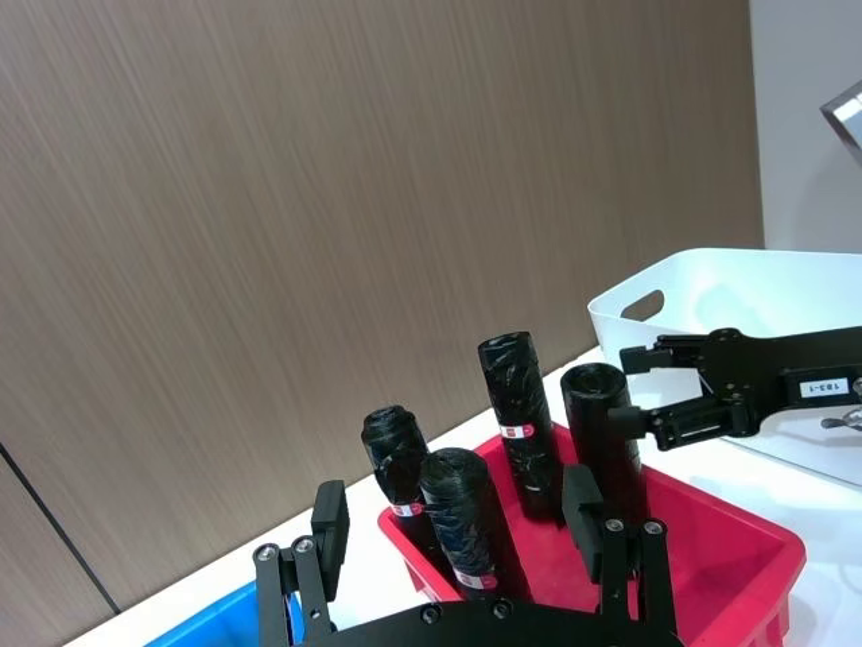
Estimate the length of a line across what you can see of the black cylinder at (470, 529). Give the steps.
Real size ≈ 4.0 cm
Edge pixels: (439, 540), (504, 518)
Size in the image = √((504 − 439)² + (540 − 518)²) = 69 px
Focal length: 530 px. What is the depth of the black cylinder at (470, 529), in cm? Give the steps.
Depth = focal length × real size ÷ size in the image = 530 × 4.0 ÷ 69 = 30.7 cm
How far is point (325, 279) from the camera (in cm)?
55.1
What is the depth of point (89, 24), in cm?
42.6
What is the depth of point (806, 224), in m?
0.796
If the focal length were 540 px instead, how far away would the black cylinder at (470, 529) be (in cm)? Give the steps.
Depth = focal length × real size ÷ size in the image = 540 × 4.0 ÷ 69 = 31.3 cm
